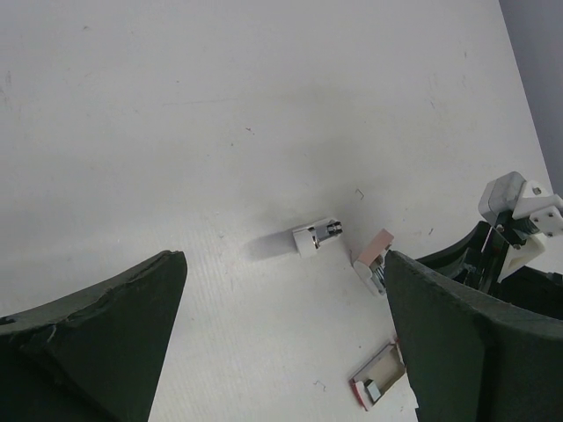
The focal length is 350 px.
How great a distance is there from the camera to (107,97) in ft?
1.03

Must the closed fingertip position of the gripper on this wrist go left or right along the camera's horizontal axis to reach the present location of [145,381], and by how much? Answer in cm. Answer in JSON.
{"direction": "left", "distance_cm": 4.4}

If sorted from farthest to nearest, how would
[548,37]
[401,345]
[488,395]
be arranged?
[548,37], [401,345], [488,395]

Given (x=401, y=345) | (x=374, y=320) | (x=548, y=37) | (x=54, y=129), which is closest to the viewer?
(x=401, y=345)

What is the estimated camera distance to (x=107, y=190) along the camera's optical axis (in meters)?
0.30

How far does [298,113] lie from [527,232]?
0.26 meters

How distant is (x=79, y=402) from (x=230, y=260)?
0.27m

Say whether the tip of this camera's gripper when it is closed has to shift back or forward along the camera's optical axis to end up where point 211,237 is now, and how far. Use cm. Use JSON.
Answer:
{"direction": "forward", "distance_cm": 19.1}

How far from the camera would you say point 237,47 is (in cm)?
38.4

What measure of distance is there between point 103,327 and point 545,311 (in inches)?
12.65

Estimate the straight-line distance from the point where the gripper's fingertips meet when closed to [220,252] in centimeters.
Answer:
20.4

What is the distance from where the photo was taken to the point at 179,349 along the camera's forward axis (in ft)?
1.03

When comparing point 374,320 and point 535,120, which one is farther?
point 535,120

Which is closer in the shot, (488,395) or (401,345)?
(488,395)

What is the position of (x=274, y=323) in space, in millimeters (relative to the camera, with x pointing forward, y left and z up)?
(360, 7, -114)

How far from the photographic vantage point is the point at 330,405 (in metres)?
0.38

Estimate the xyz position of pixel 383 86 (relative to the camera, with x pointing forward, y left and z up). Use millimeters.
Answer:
(483, -142, 180)

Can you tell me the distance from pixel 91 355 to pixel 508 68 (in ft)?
2.64

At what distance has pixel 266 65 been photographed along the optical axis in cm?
39.8

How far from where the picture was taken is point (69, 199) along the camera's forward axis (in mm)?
288

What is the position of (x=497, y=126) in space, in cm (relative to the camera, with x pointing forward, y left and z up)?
(60.6, -38.3, 15.7)

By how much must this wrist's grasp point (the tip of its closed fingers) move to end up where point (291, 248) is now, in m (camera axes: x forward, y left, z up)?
(0.231, -0.011, -0.019)

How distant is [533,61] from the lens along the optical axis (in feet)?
2.20

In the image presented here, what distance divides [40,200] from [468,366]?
31.6 cm

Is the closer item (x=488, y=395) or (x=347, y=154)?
(x=488, y=395)

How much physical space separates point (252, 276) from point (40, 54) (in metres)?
0.28

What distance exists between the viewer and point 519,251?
259mm
